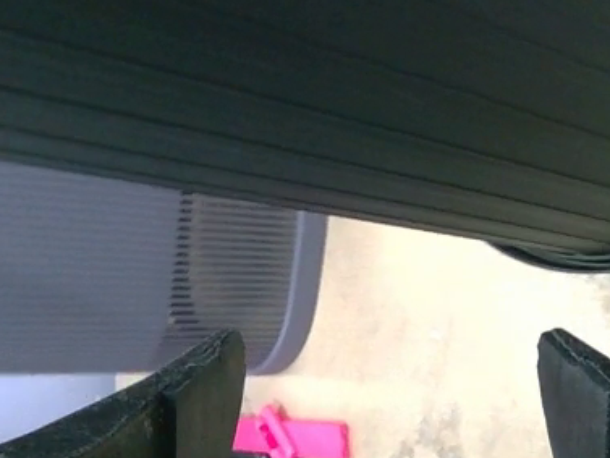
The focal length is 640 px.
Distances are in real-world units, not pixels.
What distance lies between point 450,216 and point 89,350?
288mm

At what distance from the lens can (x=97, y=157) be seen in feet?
0.504

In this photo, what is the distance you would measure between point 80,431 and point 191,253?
323mm

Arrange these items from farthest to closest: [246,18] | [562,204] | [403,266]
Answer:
1. [403,266]
2. [562,204]
3. [246,18]

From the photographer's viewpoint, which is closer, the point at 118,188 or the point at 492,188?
the point at 492,188

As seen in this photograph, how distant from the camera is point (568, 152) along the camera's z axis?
171mm

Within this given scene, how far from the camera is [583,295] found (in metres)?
0.275

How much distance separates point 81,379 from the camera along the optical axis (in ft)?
2.798

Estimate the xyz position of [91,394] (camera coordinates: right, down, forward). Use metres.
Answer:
(-0.276, 0.216, 0.858)

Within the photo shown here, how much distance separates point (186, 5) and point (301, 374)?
376 millimetres

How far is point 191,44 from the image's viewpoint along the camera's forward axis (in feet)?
0.430

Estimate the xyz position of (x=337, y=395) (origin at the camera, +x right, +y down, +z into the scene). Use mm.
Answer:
(22, 114, 431)

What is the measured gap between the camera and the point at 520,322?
30.5 cm

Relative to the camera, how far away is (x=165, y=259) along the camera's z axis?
405 millimetres

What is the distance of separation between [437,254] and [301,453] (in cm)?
19.2

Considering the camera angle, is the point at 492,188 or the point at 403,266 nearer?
the point at 492,188

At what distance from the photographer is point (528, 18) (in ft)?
0.455

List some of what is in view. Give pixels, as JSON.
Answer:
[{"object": "ribbed wall", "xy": [385, 39]}]
